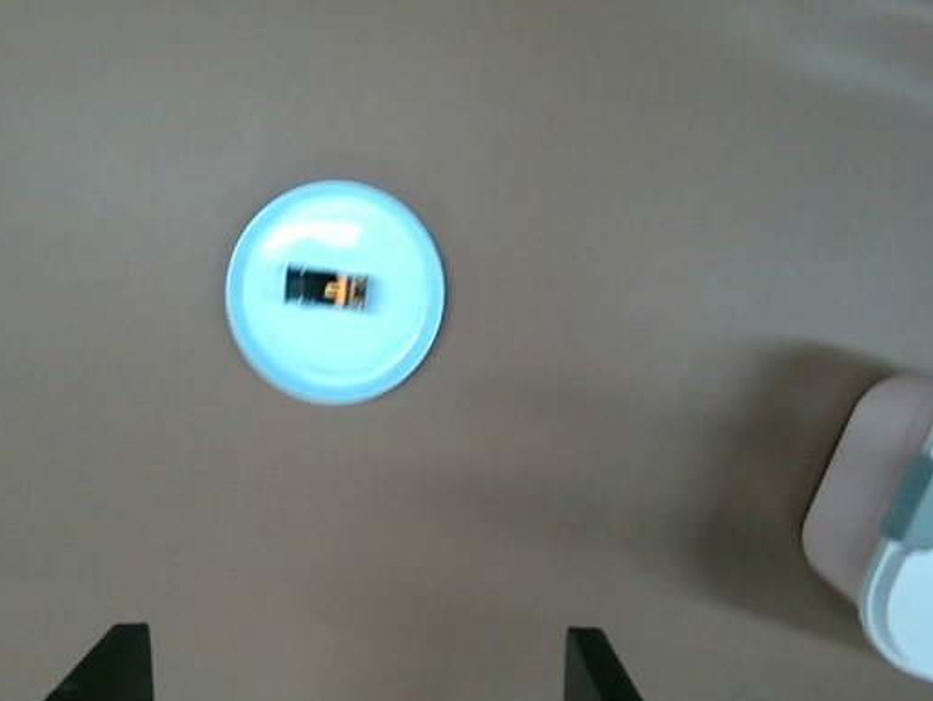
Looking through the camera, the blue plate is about 617 mm away.
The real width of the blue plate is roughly 185 mm.
